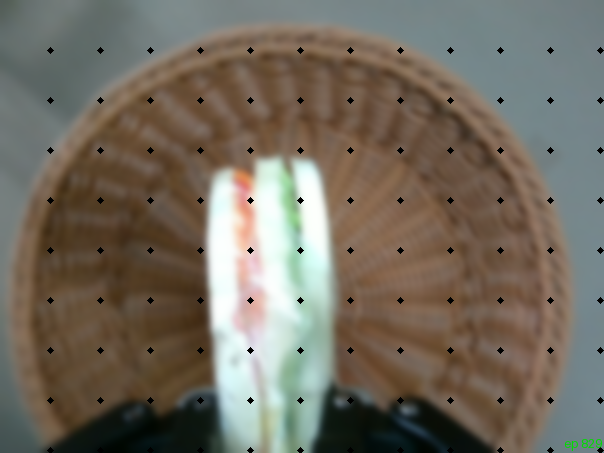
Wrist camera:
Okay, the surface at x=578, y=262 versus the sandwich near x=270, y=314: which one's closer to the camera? The sandwich near x=270, y=314
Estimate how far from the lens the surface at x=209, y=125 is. Roughly 9.0 inches
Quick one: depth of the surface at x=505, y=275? Roughly 8.5 inches
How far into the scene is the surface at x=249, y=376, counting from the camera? Roughly 4.5 inches
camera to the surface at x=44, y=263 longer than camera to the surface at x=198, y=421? Yes
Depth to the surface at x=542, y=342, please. Roughly 7.8 inches
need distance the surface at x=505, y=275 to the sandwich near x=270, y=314 Roughly 6.3 inches
